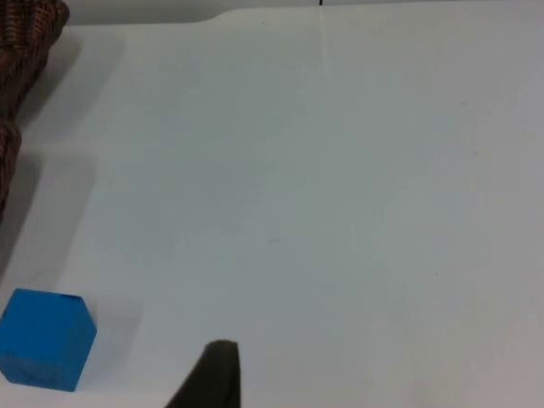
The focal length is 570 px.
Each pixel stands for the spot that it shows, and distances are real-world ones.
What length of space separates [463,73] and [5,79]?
1.524ft

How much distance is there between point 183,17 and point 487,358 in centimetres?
54.5

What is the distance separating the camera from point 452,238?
1.596ft

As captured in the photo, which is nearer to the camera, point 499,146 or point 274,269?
point 274,269

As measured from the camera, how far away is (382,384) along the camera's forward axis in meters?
0.401

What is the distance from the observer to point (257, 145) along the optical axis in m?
0.567

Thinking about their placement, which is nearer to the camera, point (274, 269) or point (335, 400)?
point (335, 400)

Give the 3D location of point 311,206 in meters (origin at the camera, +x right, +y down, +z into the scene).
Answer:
(0.035, 0.003, 0.512)

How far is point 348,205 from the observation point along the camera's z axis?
51.3 centimetres

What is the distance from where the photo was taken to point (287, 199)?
20.45 inches

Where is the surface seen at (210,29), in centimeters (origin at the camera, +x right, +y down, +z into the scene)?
(-7.4, -21.0, 70.3)

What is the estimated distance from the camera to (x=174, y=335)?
42.9 cm

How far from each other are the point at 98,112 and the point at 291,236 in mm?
258

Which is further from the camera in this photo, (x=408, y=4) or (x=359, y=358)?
(x=408, y=4)

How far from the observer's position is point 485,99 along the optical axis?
608 millimetres

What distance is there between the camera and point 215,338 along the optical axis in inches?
16.82

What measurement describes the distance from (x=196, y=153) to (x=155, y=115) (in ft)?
0.243

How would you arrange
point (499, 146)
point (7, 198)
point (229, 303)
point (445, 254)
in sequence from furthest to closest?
point (499, 146)
point (7, 198)
point (445, 254)
point (229, 303)

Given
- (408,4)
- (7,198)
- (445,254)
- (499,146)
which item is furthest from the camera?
(408,4)

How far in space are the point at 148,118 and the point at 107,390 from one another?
0.294 metres

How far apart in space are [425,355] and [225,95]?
0.344 meters

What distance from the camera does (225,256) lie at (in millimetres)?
477

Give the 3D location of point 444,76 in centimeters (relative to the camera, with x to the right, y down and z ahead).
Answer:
(18.6, -13.8, 63.4)
